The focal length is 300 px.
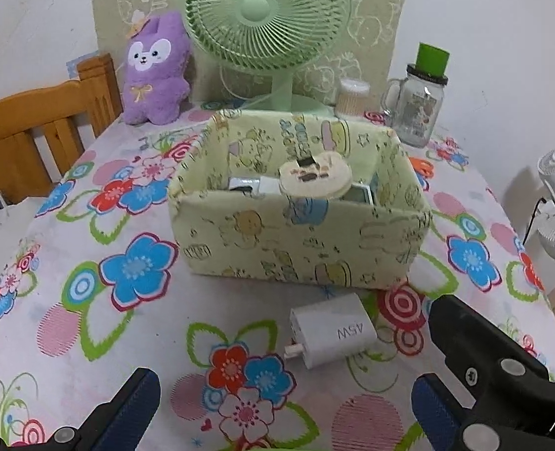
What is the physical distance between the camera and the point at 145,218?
0.331m

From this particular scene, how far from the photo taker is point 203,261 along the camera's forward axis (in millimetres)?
250

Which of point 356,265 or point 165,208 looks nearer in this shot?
point 356,265

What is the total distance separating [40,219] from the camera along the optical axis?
334 millimetres

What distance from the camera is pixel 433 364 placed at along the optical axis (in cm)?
21.4

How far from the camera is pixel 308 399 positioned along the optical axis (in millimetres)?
195

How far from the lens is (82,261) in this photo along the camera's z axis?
282mm

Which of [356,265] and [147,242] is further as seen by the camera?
[147,242]

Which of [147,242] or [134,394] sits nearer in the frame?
[134,394]

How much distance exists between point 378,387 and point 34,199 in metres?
0.665

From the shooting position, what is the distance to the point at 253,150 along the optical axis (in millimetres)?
337

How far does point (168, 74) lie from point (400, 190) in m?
0.437

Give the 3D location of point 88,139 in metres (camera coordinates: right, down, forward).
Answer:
(-0.463, -0.237, 0.630)

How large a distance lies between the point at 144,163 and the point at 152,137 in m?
0.085

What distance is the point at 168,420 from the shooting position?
0.178 metres

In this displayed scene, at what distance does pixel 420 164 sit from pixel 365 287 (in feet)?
0.929

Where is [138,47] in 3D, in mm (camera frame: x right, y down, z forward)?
(-247, -338, 444)
